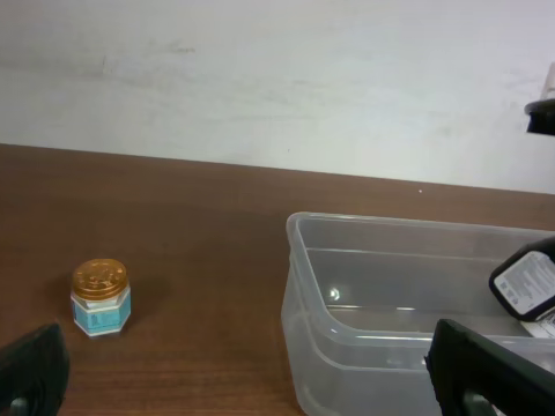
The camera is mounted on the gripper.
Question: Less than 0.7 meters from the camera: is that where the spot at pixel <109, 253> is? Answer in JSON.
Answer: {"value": true}

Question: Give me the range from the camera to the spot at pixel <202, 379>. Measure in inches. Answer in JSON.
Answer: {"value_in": 10.8}

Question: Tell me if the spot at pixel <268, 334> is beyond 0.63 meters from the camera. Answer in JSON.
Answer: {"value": false}

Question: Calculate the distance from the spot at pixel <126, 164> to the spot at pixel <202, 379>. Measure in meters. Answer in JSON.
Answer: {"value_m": 0.392}

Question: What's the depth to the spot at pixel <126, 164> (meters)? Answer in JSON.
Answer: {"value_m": 0.564}

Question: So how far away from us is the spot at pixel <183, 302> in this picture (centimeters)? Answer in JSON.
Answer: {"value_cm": 33.7}

